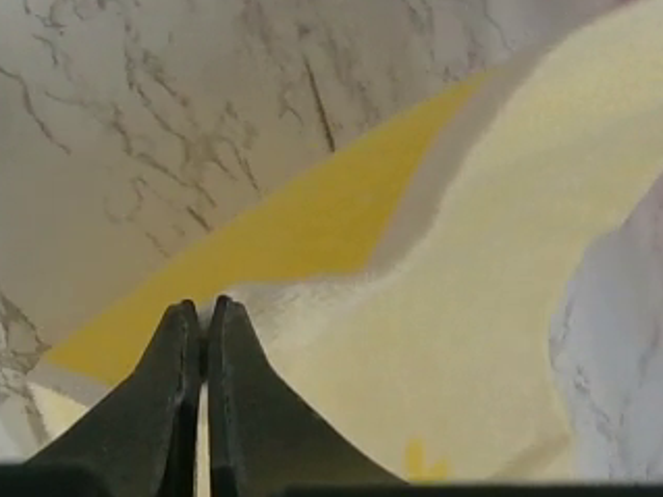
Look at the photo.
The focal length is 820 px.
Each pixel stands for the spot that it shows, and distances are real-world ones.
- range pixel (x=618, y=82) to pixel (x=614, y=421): 0.302 m
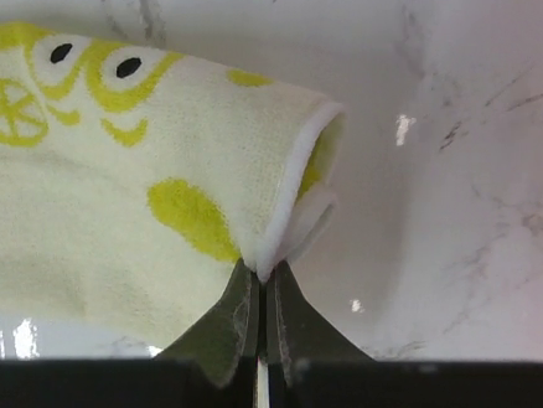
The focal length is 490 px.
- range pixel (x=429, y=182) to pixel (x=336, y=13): 0.075 m
